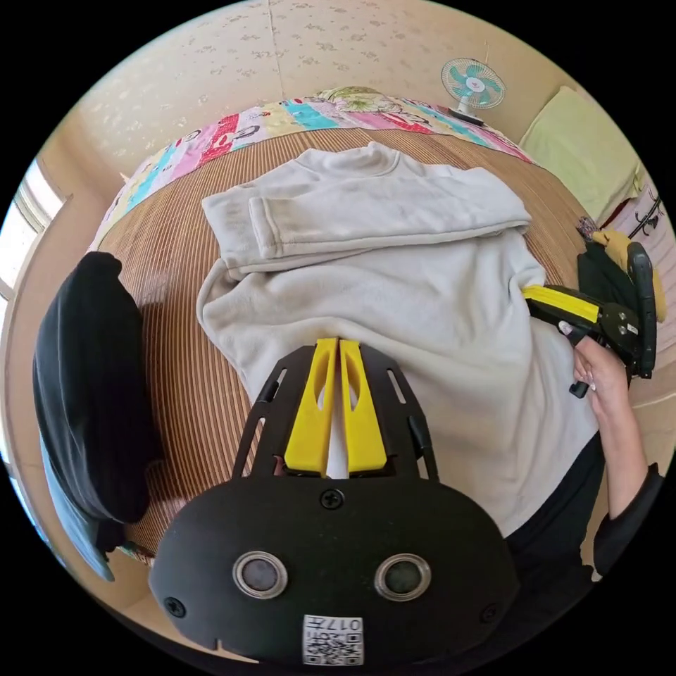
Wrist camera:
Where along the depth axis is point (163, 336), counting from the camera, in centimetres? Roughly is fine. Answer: 19 cm
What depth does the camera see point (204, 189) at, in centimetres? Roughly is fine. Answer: 27 cm
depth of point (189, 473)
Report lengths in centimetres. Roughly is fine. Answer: 15 cm
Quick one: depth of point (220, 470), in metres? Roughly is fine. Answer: 0.15 m
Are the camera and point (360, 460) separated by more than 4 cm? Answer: yes
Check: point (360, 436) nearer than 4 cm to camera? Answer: no
